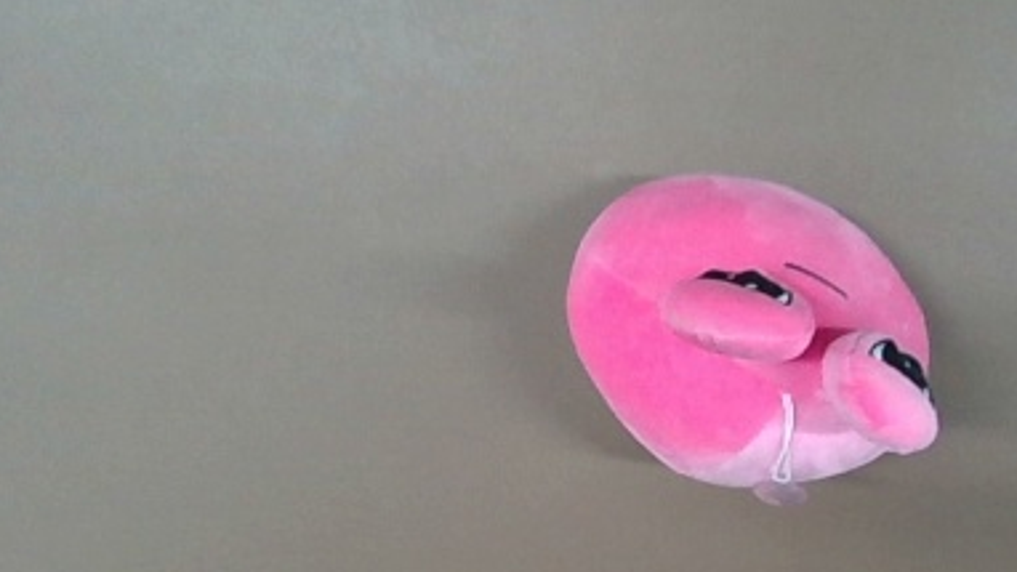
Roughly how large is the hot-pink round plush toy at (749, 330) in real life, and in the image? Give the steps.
Real size ≈ 16.2 cm
Opposite edges: (685, 175), (811, 480)
Size in pixels = √((811 - 685)² + (480 - 175)²) = 330 px
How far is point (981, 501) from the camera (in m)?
0.616
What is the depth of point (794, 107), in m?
0.558
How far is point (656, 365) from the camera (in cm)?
47.9
